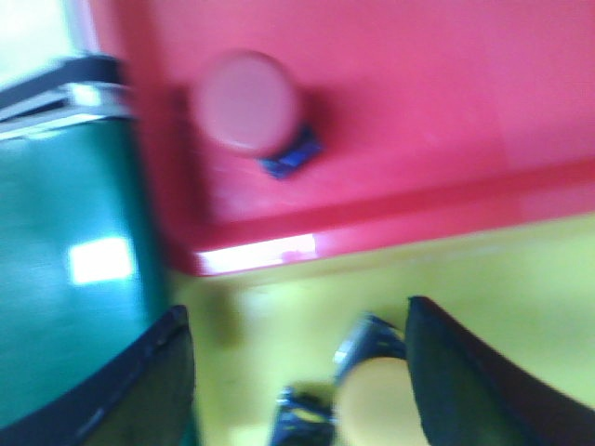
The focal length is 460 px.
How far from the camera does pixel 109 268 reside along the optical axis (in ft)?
0.591

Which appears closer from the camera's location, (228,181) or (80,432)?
(80,432)

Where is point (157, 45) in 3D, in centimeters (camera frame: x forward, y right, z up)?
(24.4, -7.2, 8.9)

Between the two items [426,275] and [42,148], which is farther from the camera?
[426,275]

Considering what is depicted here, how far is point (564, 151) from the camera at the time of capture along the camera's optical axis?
22.3 cm

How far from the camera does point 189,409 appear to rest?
0.354 feet

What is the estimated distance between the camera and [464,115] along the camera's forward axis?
0.751ft

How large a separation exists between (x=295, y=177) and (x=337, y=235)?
1.86 inches

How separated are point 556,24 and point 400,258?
13.6 centimetres

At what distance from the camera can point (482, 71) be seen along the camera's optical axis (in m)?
0.227

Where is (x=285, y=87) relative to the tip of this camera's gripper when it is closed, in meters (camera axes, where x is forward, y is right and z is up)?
(0.046, -0.006, 0.076)

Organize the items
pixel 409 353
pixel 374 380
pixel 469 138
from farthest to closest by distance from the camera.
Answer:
pixel 469 138 > pixel 374 380 > pixel 409 353

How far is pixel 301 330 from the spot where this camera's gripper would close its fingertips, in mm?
128

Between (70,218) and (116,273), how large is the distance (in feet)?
0.092

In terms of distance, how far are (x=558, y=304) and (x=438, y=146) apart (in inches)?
3.81

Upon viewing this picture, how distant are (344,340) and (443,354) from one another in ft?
0.501

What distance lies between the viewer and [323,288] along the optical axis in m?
0.239

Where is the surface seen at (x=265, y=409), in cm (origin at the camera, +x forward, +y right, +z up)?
(24.3, -1.5, -10.4)

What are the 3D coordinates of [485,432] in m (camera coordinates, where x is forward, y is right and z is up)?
(0.072, 0.030, -0.035)

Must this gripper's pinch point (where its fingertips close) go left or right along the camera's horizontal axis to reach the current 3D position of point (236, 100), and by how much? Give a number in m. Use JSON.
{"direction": "left", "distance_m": 0.024}

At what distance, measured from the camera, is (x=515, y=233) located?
227mm

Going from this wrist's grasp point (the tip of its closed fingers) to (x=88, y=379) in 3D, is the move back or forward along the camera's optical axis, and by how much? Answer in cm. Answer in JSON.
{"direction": "back", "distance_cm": 3.6}

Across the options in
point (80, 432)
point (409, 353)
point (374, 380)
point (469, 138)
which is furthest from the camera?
point (469, 138)

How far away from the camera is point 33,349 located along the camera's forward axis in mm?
184

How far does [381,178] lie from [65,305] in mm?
154

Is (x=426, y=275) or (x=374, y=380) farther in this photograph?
(x=426, y=275)

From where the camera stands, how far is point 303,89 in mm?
239
